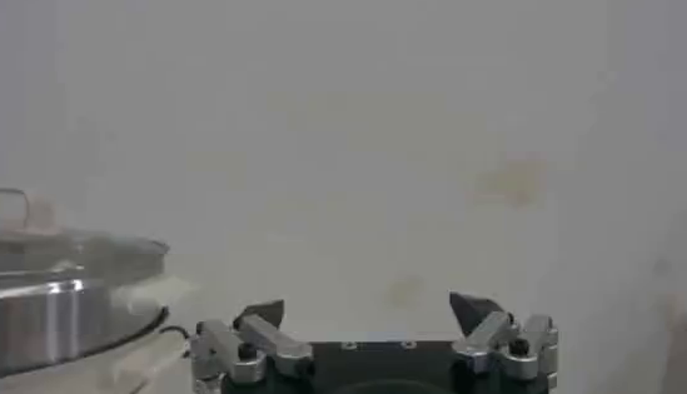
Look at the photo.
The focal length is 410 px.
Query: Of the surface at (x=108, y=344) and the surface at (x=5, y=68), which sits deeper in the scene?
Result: The surface at (x=5, y=68)
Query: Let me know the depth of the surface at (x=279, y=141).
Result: 658 millimeters
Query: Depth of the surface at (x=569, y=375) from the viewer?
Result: 607 millimeters
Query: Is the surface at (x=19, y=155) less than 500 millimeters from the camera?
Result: Nope
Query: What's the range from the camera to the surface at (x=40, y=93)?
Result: 731 millimeters
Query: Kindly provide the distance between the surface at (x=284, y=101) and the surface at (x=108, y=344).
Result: 432 millimeters
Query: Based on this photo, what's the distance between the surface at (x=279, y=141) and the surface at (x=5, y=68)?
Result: 536 millimeters
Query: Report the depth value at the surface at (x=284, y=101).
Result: 658 millimeters
